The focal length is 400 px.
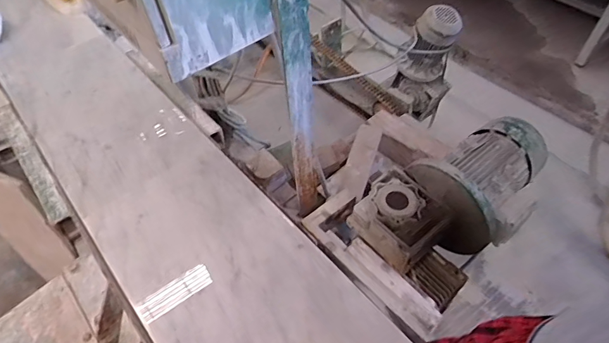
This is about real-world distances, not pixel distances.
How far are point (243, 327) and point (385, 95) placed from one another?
1.22 m

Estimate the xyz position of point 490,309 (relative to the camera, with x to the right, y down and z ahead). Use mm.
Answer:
(646, 479, 1375)

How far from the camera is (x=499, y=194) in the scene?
70.0 cm

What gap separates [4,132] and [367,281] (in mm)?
949

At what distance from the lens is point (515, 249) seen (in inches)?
59.91

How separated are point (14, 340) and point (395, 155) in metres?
1.15

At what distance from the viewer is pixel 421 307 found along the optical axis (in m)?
0.68

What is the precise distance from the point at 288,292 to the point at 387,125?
0.68 m

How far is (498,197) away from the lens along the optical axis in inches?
27.40

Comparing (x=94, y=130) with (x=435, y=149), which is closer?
(x=94, y=130)

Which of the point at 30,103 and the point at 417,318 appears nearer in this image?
the point at 417,318

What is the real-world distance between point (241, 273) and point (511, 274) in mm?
1192

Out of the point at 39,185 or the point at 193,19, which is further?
the point at 39,185

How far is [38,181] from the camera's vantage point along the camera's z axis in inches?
33.73

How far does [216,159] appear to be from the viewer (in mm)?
873

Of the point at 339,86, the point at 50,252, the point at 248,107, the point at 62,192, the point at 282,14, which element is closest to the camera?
the point at 282,14

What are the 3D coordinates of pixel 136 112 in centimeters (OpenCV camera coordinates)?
(-41.1, -14.3, 96.6)

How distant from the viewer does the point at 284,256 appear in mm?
712

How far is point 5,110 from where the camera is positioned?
39.93 inches

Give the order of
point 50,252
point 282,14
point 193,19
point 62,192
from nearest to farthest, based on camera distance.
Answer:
point 193,19, point 282,14, point 62,192, point 50,252

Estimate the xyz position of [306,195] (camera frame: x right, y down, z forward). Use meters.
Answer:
(0.003, 0.052, 0.836)

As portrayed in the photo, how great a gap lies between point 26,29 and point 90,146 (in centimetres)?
62.4

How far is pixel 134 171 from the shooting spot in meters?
0.86
